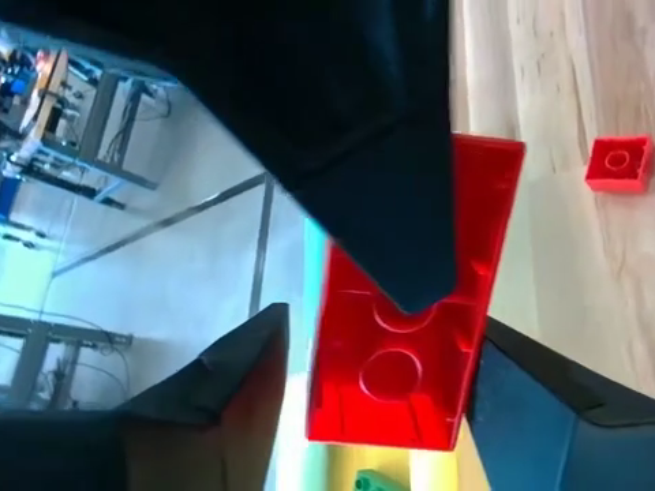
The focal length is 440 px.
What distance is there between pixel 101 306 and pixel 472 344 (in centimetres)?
377.9

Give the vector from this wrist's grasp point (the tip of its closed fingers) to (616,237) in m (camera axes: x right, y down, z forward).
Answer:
(0.177, -0.025, 0.176)

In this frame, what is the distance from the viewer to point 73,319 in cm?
367.4

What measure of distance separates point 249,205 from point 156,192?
4.477 ft

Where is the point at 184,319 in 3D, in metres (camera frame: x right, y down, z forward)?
(-0.791, 0.414, 2.459)

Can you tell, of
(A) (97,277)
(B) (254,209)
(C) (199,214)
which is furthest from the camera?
(A) (97,277)

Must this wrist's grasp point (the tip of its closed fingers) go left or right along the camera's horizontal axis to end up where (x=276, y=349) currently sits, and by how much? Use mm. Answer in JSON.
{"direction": "left", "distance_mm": 22}

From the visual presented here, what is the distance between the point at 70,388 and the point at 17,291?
1.28 m

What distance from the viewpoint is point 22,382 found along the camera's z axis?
271.6 cm

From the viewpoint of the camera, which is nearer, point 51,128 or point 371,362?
point 371,362

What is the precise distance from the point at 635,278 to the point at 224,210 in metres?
2.42

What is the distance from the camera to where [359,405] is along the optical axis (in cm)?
9.5

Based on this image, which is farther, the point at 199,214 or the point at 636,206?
the point at 199,214

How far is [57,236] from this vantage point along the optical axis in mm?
4406

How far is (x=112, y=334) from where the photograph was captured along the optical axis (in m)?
3.03

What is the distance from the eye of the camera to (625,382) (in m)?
0.26

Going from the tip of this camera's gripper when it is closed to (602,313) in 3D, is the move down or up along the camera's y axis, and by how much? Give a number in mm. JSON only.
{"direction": "down", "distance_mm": 23}

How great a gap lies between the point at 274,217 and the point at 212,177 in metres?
0.86

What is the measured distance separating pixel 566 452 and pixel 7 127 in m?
3.96

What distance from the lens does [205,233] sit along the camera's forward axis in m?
2.62

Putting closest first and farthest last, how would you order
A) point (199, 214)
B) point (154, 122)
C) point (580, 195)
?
1. point (580, 195)
2. point (199, 214)
3. point (154, 122)

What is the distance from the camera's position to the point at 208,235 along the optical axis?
2.59 meters

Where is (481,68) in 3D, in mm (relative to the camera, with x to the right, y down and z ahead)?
(143, -164, 409)

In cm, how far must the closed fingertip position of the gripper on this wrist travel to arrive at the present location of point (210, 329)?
225.4

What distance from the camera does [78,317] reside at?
3.62 m

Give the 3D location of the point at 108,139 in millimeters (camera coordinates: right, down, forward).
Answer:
(-1874, -905, 3798)

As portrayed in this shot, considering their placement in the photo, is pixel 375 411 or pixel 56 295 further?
pixel 56 295
